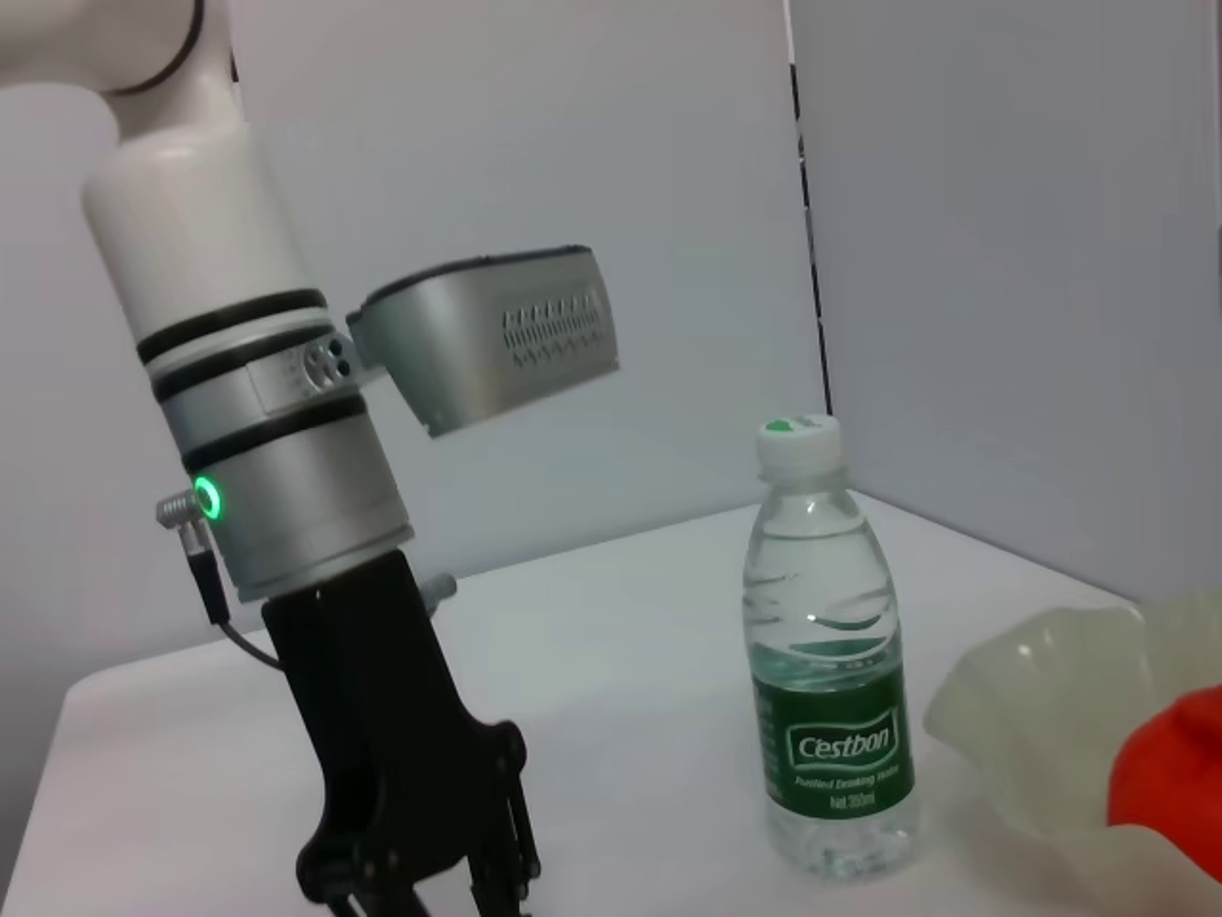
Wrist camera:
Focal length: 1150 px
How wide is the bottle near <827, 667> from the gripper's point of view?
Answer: 5.8 centimetres
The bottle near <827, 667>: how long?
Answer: 18.0 centimetres
